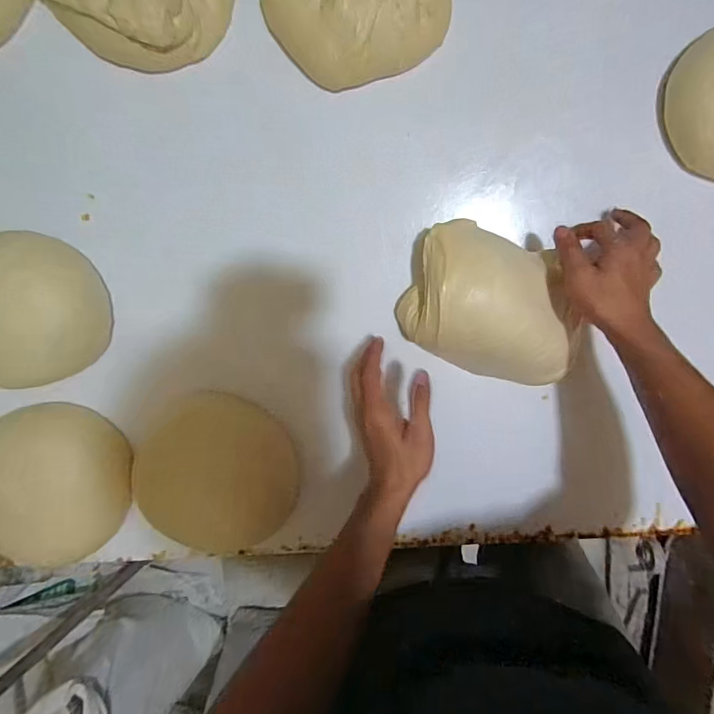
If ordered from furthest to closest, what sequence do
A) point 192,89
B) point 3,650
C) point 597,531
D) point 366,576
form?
point 3,650, point 192,89, point 597,531, point 366,576

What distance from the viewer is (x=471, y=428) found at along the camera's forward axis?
23.82 inches

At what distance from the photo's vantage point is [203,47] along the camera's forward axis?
0.492 m

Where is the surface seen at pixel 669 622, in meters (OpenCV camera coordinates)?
(0.894, 0.744, 1.284)

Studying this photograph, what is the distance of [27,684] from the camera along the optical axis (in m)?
1.414

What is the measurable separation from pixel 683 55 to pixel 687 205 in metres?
0.171

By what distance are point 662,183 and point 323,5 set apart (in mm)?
441

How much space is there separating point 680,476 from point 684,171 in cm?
36.1

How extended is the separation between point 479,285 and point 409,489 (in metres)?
0.217

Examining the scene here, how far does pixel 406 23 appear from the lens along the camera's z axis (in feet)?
1.447

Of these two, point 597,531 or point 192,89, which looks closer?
point 597,531

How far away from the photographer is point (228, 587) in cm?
153.9

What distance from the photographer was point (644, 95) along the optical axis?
0.468 m

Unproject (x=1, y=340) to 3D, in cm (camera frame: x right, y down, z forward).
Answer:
(-37.4, -2.3, 52.7)

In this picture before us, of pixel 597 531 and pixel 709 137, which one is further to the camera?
pixel 597 531

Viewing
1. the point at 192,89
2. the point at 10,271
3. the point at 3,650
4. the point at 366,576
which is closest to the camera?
the point at 366,576

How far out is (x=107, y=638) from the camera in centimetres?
134.6

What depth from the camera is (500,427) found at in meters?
0.589

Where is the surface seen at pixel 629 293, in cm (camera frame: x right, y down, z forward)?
(26.0, -6.1, 39.9)

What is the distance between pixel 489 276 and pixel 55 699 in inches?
57.38

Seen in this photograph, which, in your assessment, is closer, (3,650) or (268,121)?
(268,121)

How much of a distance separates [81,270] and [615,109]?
0.652 meters

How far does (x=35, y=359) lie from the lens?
56.0 cm
